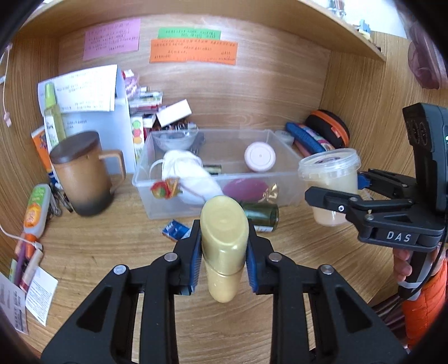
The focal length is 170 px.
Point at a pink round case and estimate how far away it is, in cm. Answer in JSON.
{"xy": [259, 156], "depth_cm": 32.2}
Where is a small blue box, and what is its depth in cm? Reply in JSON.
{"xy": [175, 230], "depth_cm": 22.0}
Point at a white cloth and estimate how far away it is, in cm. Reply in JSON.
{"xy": [187, 174], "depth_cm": 19.8}
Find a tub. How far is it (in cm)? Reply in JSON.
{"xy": [330, 182], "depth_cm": 13.0}
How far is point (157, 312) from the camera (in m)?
0.044
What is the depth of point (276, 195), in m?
0.261
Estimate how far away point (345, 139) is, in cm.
37.8
